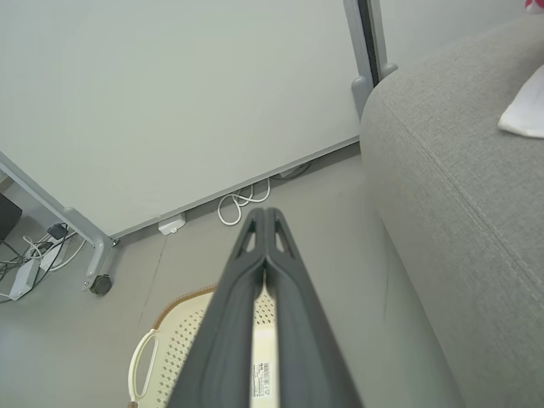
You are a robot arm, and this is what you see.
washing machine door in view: false
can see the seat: true
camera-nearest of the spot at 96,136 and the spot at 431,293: the spot at 431,293
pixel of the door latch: not visible
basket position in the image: 173,340
